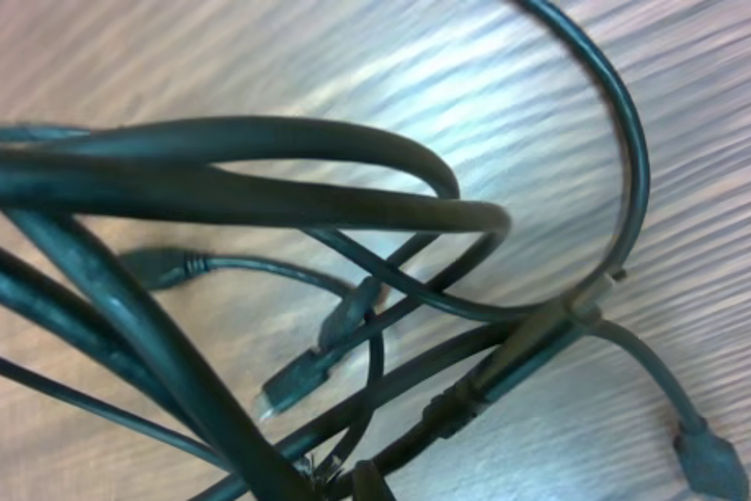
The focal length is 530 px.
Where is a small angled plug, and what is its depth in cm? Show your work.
Pixel: (707, 457)
Endpoints: (689, 484), (738, 459)
Size in the image = √((738 - 689)² + (484 - 459)²) = 55 px
True size ≈ 1.6 cm
Distance from the camera = focal length × true size / size in the image = 530 × 1.6 / 55 = 15.4 cm
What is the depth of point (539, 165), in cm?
16.8
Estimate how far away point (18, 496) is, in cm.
23.6
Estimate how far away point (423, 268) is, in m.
0.181
